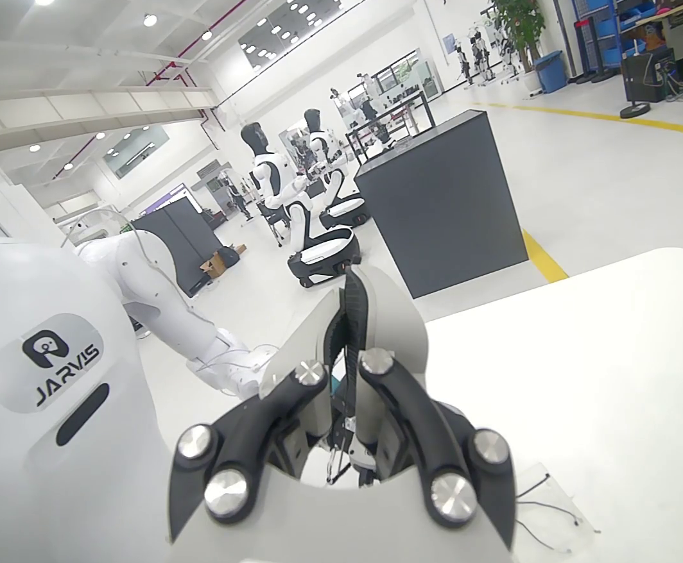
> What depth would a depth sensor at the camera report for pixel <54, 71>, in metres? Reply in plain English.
About 3.72 m.
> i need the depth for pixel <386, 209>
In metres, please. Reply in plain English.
Approximately 1.87 m.
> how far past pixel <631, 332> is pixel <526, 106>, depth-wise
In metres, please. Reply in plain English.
Approximately 4.04 m.
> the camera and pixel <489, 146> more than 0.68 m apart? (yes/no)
Yes
